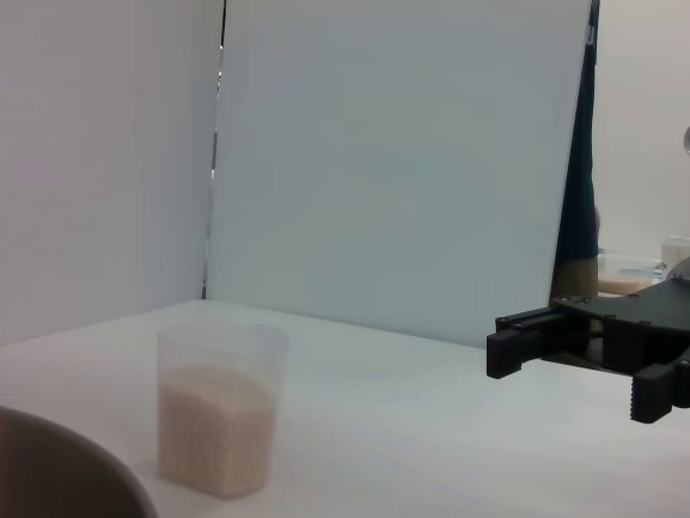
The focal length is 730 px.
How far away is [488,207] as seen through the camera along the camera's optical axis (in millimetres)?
745

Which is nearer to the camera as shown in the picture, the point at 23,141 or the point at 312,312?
the point at 23,141

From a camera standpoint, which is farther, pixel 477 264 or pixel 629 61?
pixel 629 61

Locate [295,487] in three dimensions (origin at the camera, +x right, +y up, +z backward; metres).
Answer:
(-0.026, -0.123, -0.393)

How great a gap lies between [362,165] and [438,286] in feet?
0.503

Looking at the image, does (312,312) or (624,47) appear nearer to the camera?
(312,312)

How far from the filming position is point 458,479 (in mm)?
424

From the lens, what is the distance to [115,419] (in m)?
0.468

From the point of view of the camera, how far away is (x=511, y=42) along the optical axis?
2.359 feet

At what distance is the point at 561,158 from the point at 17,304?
515 mm

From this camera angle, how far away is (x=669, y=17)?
199.8cm

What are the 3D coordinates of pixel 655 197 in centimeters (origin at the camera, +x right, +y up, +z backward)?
(85.9, 16.9, -204.9)

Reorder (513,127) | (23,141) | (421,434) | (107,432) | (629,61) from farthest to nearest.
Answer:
(629,61) > (513,127) > (23,141) > (421,434) > (107,432)

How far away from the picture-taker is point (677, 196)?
2028 mm

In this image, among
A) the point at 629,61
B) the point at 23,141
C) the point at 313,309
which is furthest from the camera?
the point at 629,61

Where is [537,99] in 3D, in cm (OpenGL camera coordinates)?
(18.7, 15.5, -71.7)

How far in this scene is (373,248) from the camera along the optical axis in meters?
0.794

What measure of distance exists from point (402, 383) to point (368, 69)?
0.347 metres

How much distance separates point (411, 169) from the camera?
0.768 metres

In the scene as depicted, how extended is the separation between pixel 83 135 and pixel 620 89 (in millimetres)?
1766

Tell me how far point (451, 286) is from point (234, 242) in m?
0.261

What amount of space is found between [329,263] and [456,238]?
146mm

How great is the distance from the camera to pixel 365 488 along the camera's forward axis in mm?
399
